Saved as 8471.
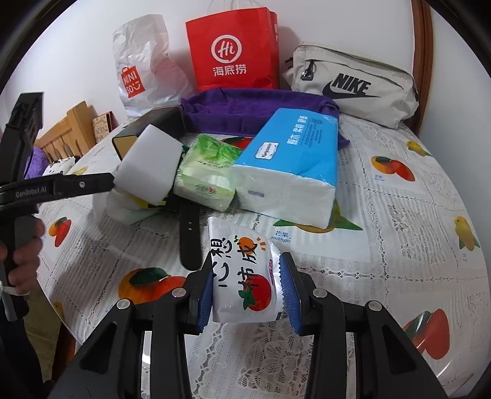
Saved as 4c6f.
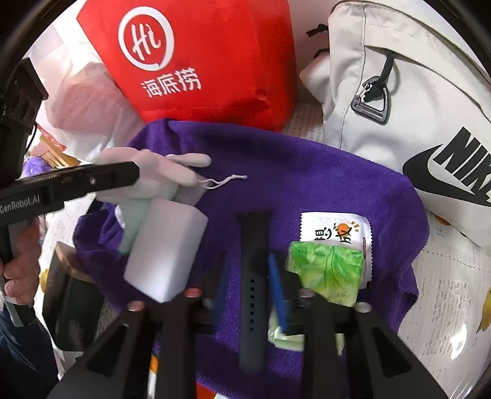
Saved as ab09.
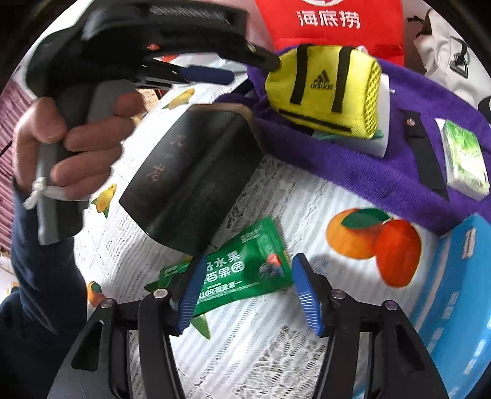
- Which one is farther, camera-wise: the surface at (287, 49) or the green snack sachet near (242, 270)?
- The surface at (287, 49).
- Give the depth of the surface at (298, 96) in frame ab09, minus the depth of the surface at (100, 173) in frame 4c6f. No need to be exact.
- 50 mm.
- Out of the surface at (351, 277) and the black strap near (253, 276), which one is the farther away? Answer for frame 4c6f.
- The black strap near (253, 276).
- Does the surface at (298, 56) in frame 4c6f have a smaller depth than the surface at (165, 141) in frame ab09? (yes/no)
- No.
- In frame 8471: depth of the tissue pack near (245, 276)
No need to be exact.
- 103 mm.
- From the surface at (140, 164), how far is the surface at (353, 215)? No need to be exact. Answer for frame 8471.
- 206 mm.
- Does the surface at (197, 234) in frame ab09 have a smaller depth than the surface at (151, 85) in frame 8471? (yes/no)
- Yes.
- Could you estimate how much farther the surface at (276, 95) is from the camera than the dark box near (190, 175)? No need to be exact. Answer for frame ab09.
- 32 mm.
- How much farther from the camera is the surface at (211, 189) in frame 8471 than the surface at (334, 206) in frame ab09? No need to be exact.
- 26 mm.
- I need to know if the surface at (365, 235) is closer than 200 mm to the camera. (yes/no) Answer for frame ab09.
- Yes.
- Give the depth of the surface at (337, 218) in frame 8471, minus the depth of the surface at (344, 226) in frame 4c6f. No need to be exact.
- 35 mm.
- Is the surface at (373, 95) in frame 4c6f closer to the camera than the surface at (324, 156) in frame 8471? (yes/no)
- Yes.
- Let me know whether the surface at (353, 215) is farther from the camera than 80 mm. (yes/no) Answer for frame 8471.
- Yes.
